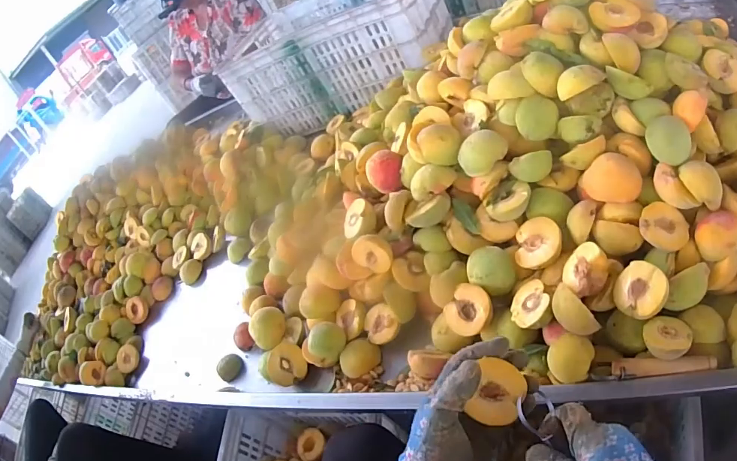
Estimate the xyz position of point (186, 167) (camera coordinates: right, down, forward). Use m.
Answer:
(-0.535, -0.196, 1.269)

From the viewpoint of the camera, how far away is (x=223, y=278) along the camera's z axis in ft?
3.16

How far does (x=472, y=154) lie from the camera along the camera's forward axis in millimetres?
553

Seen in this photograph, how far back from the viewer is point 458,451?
1.156 feet

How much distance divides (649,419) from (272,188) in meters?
0.91

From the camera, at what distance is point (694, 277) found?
393 millimetres

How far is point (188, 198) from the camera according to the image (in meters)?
1.21

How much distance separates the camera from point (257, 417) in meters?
0.92

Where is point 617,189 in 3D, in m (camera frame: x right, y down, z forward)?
(0.276, -0.054, 0.466)

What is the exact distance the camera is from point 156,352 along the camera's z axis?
3.060 ft

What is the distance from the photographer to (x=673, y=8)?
921mm

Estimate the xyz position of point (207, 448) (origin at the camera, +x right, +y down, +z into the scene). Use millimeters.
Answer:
(-499, 590, 1176)

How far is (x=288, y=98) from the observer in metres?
1.14
